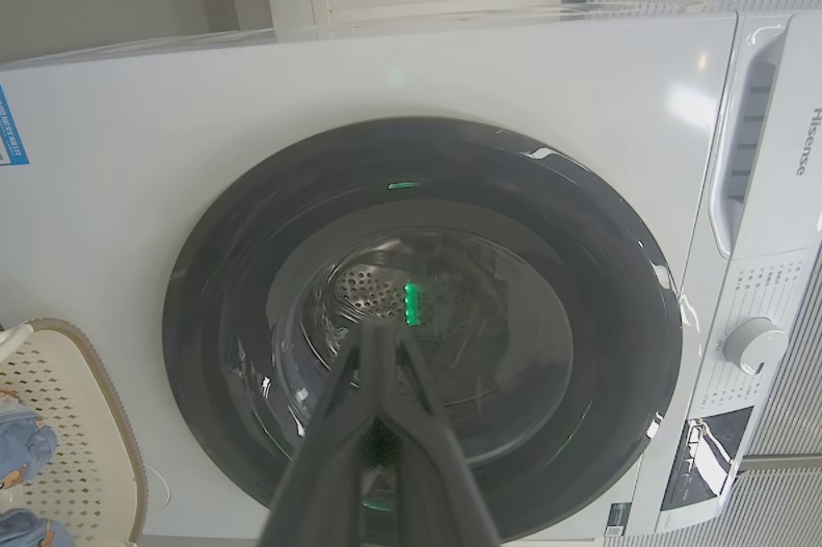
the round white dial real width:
5.3 centimeters.
